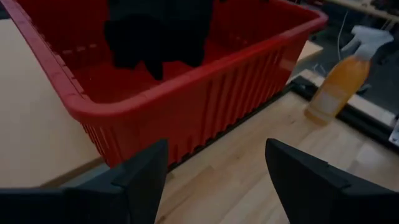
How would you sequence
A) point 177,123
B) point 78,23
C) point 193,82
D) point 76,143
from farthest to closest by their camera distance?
point 78,23, point 76,143, point 177,123, point 193,82

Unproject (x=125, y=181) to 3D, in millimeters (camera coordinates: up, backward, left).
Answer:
(-21, -62, 23)

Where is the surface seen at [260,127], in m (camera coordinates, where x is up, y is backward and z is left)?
(-0.036, -0.538, -0.159)

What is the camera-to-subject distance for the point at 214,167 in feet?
1.428

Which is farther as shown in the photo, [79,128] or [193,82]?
[79,128]

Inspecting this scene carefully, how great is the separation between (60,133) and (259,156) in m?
0.429

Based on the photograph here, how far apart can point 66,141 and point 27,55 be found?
0.375m

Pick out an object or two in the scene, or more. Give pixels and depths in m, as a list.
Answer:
- bin [187,100]: 0.274 m

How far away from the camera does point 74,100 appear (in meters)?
0.197

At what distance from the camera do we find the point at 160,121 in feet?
0.864

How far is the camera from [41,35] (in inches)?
11.13

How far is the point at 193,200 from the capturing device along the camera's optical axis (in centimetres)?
37.9

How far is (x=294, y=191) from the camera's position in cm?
8.0

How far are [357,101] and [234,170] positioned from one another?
0.537 metres

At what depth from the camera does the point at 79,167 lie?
14.25 inches

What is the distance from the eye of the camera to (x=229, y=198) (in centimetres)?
39.0

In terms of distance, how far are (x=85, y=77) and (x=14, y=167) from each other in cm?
26.2

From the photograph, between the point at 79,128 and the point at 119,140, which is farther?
the point at 79,128
